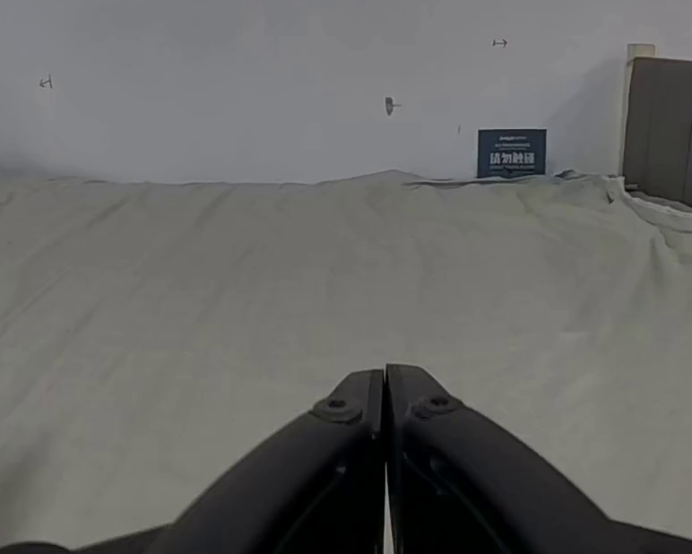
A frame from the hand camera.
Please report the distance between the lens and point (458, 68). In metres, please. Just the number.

1.118

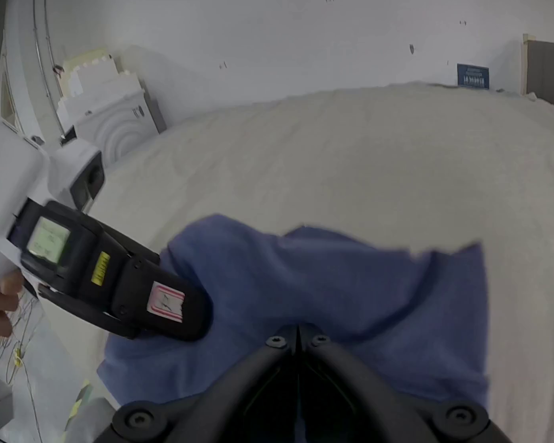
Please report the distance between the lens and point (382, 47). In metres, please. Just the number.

0.749

